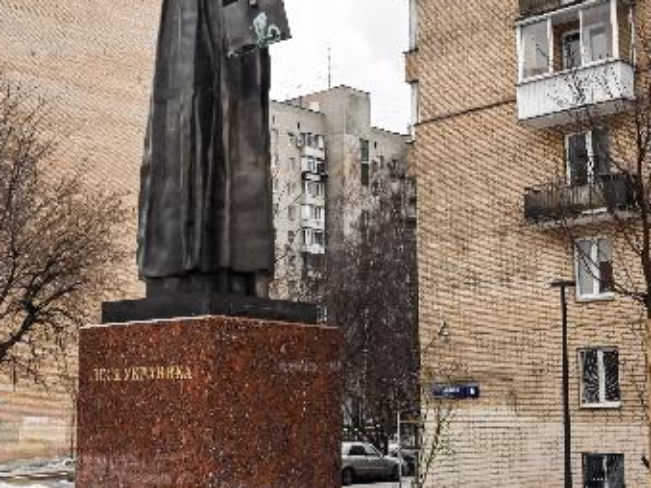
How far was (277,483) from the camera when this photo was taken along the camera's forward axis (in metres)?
7.32

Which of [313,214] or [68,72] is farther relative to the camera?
[313,214]

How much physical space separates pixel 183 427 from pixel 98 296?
2132 centimetres

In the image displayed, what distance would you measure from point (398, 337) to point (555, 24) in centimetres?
2235

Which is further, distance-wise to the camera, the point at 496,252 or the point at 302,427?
the point at 496,252

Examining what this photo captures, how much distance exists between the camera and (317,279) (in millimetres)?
58305

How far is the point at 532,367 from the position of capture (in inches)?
1163

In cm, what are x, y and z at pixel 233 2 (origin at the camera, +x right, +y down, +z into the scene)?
(-66, -172, 820)

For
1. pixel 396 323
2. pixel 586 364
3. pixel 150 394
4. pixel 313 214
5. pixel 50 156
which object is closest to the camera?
pixel 150 394

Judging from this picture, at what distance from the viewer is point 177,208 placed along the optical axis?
811 cm

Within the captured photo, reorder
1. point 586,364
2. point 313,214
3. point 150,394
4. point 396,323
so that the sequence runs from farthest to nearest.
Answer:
point 313,214
point 396,323
point 586,364
point 150,394

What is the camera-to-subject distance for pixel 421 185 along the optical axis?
32801 mm

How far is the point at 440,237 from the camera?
3211cm

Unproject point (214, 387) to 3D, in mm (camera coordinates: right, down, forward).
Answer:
(-682, 870, 7098)

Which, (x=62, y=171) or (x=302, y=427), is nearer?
(x=302, y=427)

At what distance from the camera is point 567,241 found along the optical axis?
96.0 ft

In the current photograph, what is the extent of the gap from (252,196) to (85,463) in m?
2.16

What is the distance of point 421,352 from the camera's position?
32056 mm

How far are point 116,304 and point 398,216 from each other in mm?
47118

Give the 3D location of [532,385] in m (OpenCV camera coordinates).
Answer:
(5.14, 3.50, 29.52)

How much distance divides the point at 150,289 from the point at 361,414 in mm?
49353

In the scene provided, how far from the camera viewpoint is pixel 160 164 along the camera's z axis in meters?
8.25

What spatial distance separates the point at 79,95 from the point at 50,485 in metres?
19.3
